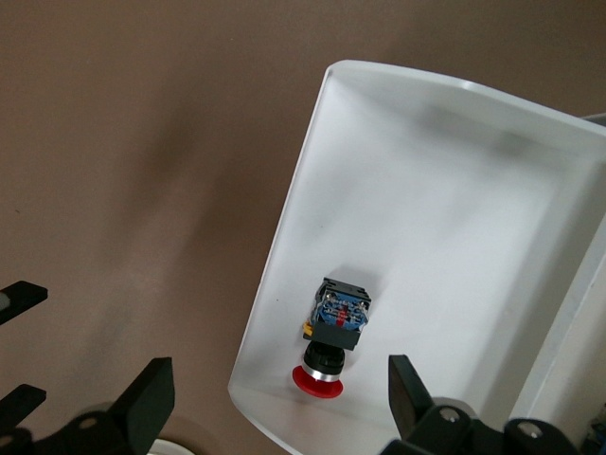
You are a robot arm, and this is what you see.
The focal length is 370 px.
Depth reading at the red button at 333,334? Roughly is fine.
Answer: Roughly 258 millimeters from the viewpoint.
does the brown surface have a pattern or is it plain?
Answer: plain, with soft shadows
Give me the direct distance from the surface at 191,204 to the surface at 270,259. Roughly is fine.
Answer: I'd say 142 millimeters.
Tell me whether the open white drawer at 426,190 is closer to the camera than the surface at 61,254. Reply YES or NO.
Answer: YES
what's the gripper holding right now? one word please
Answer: nothing
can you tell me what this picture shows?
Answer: a white open tray or drawer on a brown surface with a red push button switch lying inside it, and black gripper fingers along the bottom edge.
